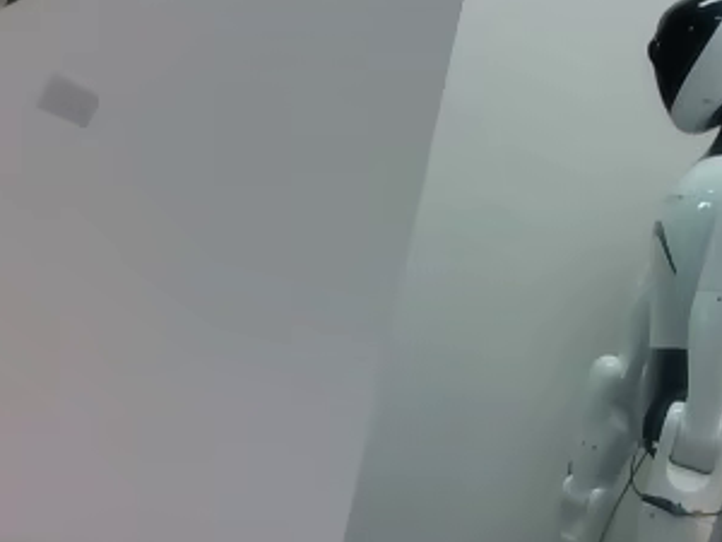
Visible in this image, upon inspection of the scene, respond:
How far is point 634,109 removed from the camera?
7.562 ft

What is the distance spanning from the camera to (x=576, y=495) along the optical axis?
220.1 cm

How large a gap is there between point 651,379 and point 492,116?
0.54 m

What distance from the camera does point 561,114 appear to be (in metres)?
2.31

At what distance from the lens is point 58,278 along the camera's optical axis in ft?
2.65

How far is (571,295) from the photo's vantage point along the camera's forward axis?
2318mm

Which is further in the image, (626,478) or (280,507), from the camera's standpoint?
(626,478)

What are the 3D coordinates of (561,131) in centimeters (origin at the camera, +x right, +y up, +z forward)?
(31.7, 22.1, 231.3)

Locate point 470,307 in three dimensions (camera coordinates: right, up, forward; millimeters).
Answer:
(174, -57, 2330)

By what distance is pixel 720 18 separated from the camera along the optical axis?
6.652 feet

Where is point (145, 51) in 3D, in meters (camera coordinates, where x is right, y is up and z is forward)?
(-0.119, 0.121, 0.804)

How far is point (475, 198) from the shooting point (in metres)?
2.33

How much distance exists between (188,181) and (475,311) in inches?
61.14

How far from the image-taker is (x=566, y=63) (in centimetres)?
230.9

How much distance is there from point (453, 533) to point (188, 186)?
5.317 feet

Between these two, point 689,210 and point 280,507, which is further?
point 689,210

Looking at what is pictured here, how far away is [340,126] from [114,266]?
0.481 ft

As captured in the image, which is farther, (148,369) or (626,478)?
(626,478)

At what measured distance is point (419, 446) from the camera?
92.17 inches

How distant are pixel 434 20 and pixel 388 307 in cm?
16.0

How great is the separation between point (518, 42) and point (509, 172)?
20.6cm
